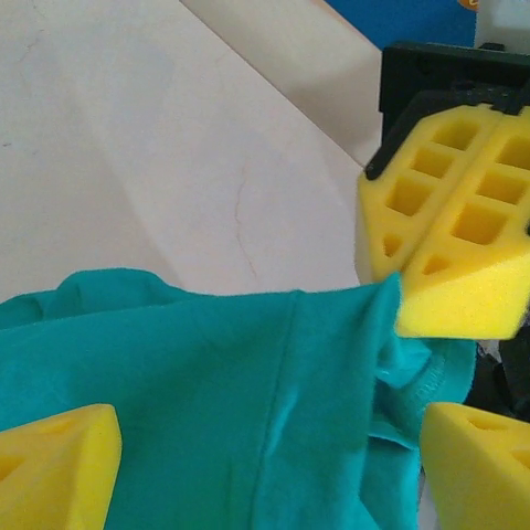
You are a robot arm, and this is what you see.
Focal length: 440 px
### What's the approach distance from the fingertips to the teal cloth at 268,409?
0.8 cm.

